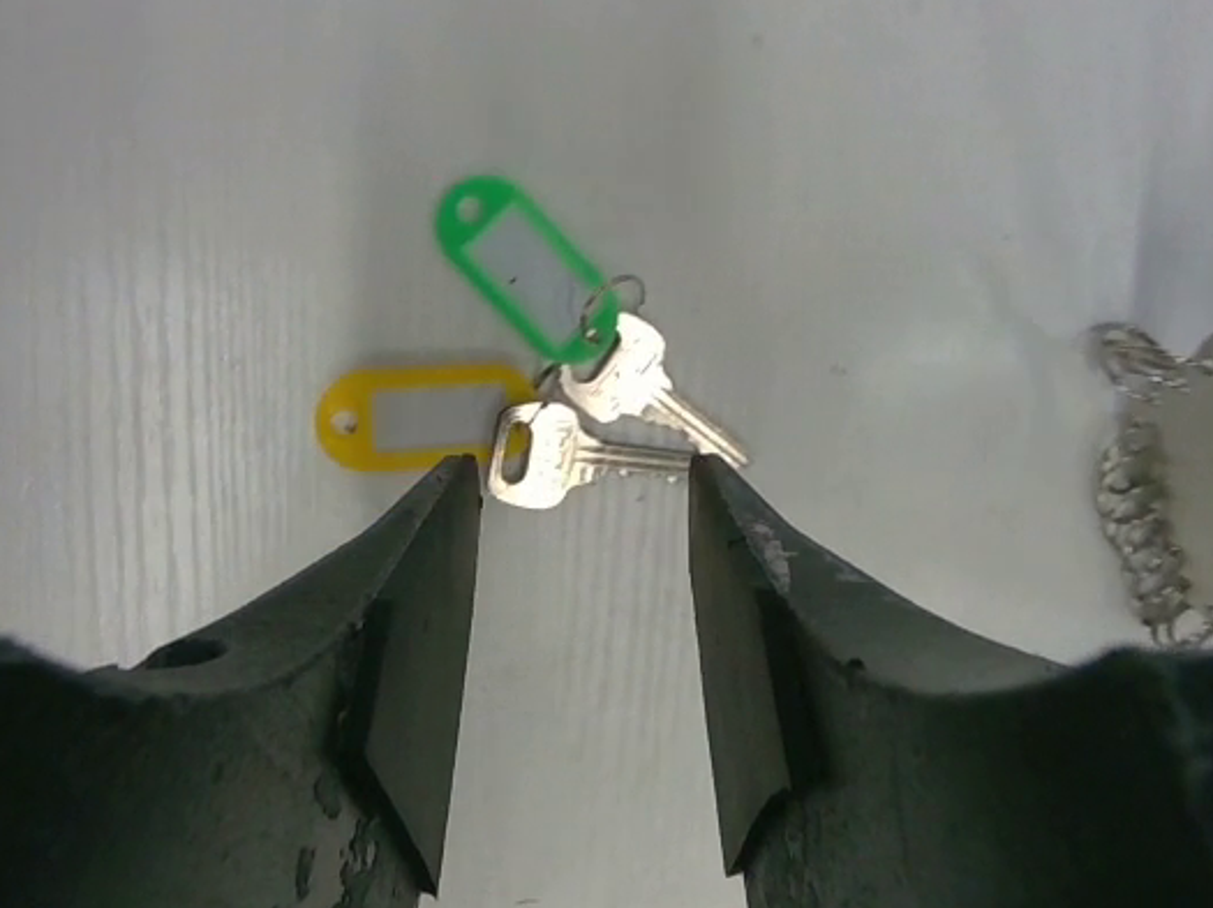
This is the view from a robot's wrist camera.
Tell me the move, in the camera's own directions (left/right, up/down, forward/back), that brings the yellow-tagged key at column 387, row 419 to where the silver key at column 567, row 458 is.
right by 3.9 cm, then down by 0.9 cm, then forward by 0.9 cm

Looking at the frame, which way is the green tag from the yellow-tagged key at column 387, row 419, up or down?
up

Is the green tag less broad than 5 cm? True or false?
true

